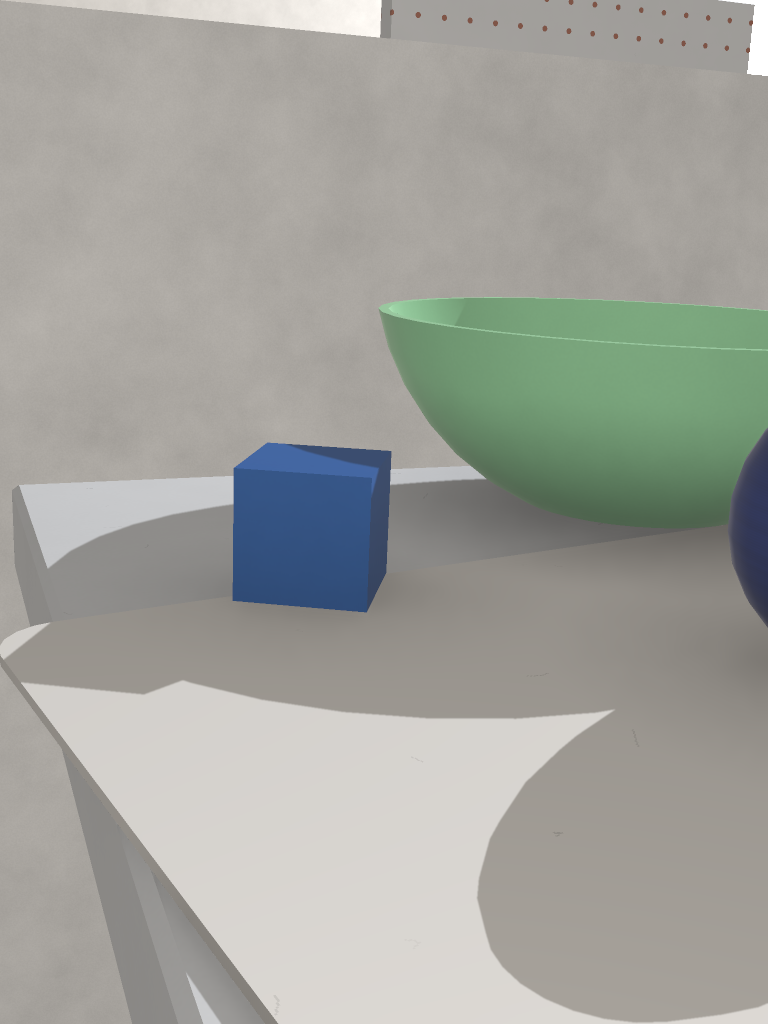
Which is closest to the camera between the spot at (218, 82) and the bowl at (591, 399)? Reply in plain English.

Comparing the spot at (218, 82) with the bowl at (591, 399), the nearer to the camera is the bowl at (591, 399).

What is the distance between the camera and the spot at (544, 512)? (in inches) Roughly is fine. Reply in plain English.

Measured from the camera, the spot at (544, 512) is 14 inches away.

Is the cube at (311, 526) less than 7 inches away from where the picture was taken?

No

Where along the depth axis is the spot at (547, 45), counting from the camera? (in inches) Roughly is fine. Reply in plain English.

The range from the camera to the spot at (547, 45) is 52 inches.

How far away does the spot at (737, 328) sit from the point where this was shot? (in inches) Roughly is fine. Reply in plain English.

From the viewpoint of this photo, the spot at (737, 328) is 16 inches away.

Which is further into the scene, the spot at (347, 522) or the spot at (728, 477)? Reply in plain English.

When the spot at (347, 522) and the spot at (728, 477) are compared by camera distance, the farther is the spot at (728, 477).

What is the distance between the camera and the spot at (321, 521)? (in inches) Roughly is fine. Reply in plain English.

In this image, the depth of the spot at (321, 521) is roughly 10 inches.

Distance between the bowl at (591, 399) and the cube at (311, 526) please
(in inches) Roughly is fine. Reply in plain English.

In the real scene, the bowl at (591, 399) and the cube at (311, 526) are separated by 3 inches, point to point.

